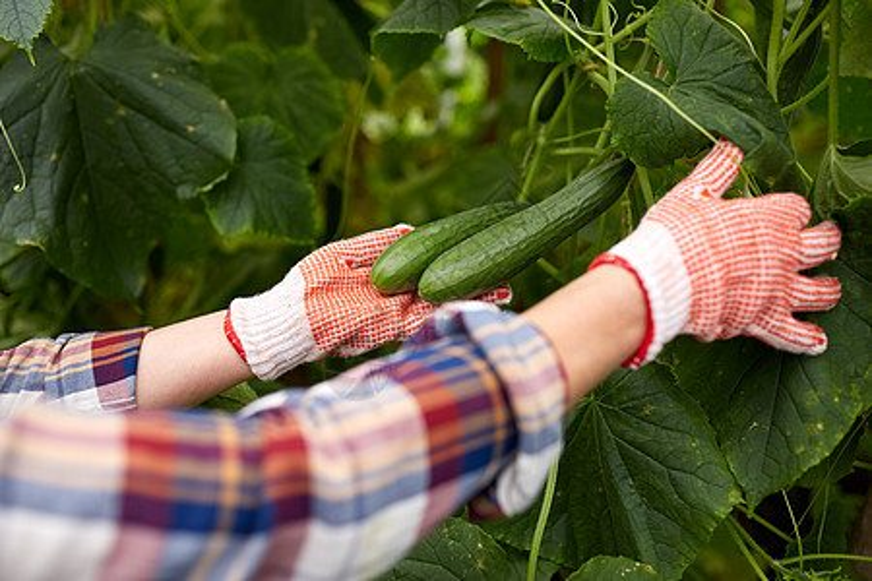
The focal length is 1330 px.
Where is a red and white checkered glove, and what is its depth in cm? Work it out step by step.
Pixel: (328, 308)
Endpoints: (227, 337), (506, 285)
Size in the image = sqrt((506 - 227)^2 + (337 - 285)^2) = 284 px
Real size: about 20.3 cm
Distance = focal length * real size / size in the image = 1330 * 20.3 / 284 = 95.1 cm
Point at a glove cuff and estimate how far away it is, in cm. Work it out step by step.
Pixel: (655, 285)
Endpoints: (646, 223), (661, 349)
Size in the image = sqrt((661 - 646)^2 + (349 - 223)^2) = 127 px
Real size: about 7.6 cm
Distance = focal length * real size / size in the image = 1330 * 7.6 / 127 = 79.6 cm
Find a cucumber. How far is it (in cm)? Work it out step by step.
Pixel: (522, 235)
Endpoints: (421, 297), (632, 169)
Size in the image = sqrt((632 - 421)^2 + (297 - 169)^2) = 247 px
Real size: about 17.3 cm
Distance = focal length * real size / size in the image = 1330 * 17.3 / 247 = 93.2 cm
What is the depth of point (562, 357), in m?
0.77
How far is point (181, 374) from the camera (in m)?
0.94
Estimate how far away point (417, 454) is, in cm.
72.8
